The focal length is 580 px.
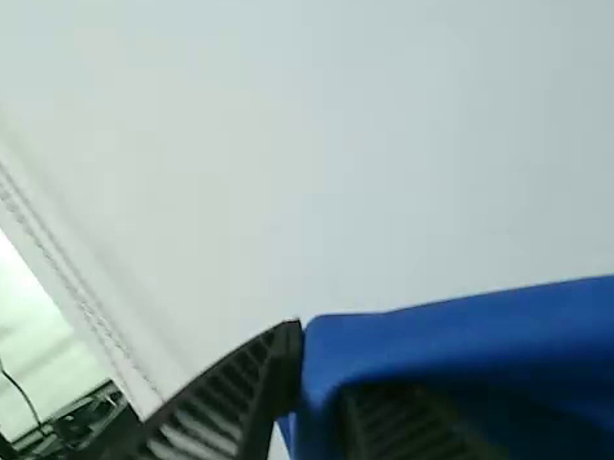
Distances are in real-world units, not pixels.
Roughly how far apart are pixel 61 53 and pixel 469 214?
37.2 cm

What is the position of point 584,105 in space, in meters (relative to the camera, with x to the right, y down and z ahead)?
(0.224, -0.100, 0.461)

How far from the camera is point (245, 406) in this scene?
10.4cm

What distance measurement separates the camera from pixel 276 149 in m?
0.499

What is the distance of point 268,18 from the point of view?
1.496ft

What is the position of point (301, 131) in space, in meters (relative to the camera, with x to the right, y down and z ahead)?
(-0.005, -0.082, 0.490)

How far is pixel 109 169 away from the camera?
54.3 centimetres

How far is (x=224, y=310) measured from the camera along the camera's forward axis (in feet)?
1.833

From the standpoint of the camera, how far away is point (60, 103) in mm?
532

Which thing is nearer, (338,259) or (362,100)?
(362,100)

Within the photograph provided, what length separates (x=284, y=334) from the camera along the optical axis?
0.129 metres

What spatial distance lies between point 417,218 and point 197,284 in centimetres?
21.5

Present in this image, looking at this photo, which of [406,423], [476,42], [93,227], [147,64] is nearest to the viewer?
[406,423]

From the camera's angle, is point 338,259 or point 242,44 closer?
point 242,44

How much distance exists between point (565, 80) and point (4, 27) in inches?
18.41

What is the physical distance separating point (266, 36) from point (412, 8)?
4.49 inches

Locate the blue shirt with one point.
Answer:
[551,377]

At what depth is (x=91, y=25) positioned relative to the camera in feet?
1.619
